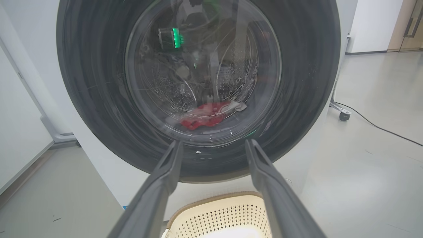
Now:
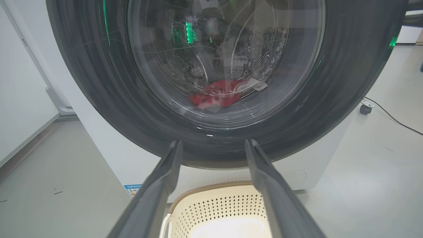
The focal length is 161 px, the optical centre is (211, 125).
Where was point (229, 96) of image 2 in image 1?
[215, 117]
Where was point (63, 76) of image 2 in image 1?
[69, 112]
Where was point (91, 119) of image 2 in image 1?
[92, 147]
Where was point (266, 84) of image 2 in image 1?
[245, 105]
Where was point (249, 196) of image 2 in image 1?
[240, 206]
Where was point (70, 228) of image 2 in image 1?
out of view
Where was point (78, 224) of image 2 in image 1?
out of view
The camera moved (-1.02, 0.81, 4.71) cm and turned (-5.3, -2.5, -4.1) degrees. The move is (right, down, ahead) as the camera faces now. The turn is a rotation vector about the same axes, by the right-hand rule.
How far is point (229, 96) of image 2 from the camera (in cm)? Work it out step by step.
In image 1: (215, 117)
Lens distortion: small
With the camera's turn undone = (215, 117) rotated by (5.3, 2.5, 4.1) degrees = (223, 103)
Parallax in y = 103 - 96 = 7 px, too small to triangulate
Depth ≈ 32.8 cm
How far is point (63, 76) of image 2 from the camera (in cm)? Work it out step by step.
In image 1: (69, 112)
Lens distortion: too large to triangulate
Depth ≈ 23.7 cm
